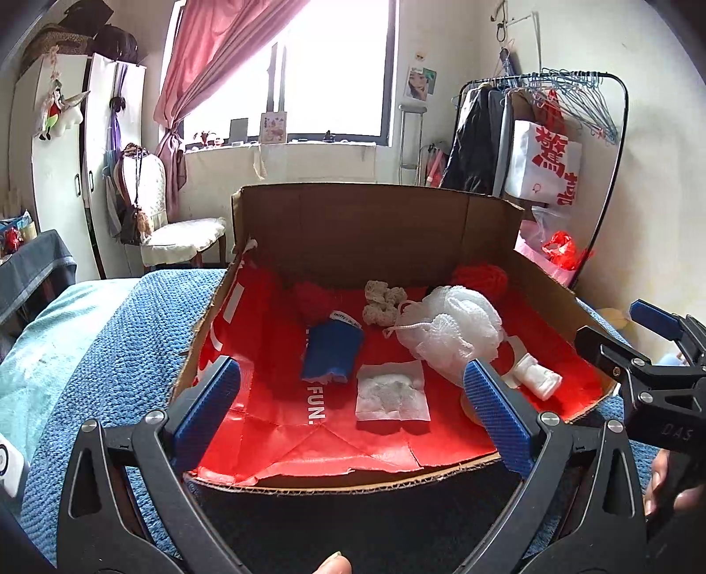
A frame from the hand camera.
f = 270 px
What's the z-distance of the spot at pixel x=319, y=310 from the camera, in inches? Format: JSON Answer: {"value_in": 11.3}
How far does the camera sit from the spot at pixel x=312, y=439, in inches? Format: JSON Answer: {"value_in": 6.7}
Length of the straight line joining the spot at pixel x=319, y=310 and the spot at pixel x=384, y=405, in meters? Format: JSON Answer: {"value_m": 0.130}
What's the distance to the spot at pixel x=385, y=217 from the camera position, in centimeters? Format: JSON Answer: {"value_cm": 31.5}
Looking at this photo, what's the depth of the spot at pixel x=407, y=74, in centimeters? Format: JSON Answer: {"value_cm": 143.6}
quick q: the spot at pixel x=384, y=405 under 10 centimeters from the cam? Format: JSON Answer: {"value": false}
